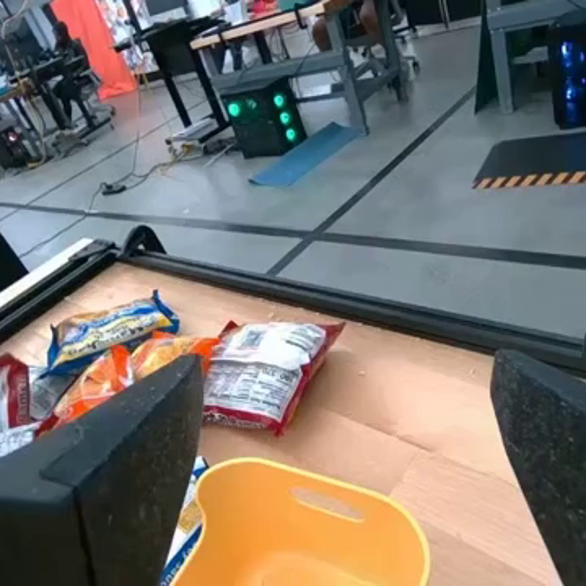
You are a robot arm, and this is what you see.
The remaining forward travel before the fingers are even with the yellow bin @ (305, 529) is 127 millimeters.
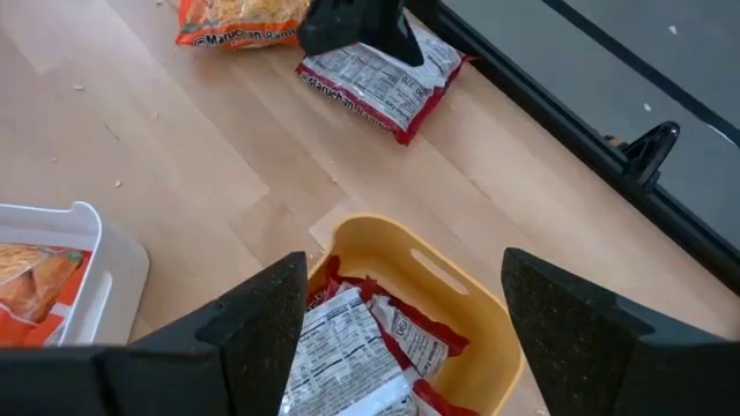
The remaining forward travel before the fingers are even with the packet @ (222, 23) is 284 millimeters.
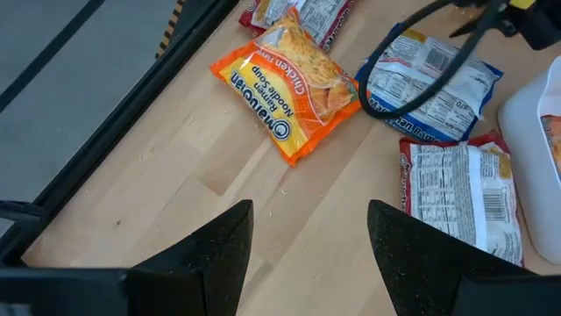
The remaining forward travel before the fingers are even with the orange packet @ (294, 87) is 216 millimeters.
